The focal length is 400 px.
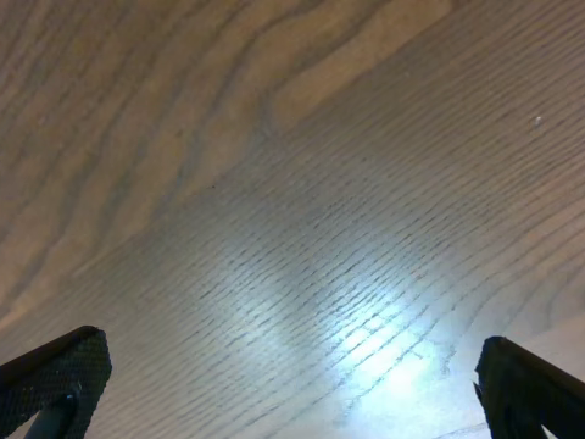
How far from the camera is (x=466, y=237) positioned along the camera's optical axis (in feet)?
0.682

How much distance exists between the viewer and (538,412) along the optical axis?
0.075 m

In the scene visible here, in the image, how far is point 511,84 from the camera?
183mm

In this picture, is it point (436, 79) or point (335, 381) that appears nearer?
point (436, 79)

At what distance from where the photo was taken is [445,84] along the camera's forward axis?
185 mm

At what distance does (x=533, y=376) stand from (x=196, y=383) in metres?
0.218

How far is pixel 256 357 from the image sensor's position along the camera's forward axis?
9.51 inches

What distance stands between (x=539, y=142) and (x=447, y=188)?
0.154ft

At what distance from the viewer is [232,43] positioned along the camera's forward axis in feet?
0.609

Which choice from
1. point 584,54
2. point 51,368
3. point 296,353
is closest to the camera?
point 51,368

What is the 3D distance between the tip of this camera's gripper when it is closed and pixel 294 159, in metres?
0.124

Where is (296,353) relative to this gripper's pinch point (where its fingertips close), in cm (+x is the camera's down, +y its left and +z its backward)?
(4.6, -0.3, -14.3)

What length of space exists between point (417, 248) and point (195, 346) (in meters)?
0.144

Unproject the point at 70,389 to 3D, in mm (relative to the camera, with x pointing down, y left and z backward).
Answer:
(36, 47, -82)

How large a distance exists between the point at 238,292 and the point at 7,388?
6.35 inches

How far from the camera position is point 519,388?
80 millimetres

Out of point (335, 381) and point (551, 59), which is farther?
point (335, 381)

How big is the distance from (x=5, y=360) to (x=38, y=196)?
0.399 feet

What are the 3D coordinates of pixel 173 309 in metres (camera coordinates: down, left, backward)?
(0.053, 0.071, -0.234)

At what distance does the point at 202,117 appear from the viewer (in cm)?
19.7

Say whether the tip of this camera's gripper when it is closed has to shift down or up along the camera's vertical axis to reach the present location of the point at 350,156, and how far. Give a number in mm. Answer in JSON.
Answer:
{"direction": "up", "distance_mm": 66}

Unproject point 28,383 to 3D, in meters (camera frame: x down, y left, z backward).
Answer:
(0.030, 0.048, -0.071)

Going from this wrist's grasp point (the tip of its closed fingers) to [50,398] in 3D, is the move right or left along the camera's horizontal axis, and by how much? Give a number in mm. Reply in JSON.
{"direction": "left", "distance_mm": 46}

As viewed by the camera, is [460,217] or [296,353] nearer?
[460,217]

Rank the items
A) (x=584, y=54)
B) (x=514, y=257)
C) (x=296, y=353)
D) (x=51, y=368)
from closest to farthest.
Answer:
(x=51, y=368) < (x=584, y=54) < (x=514, y=257) < (x=296, y=353)

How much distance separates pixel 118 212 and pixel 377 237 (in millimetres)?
141

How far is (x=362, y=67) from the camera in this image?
0.185m
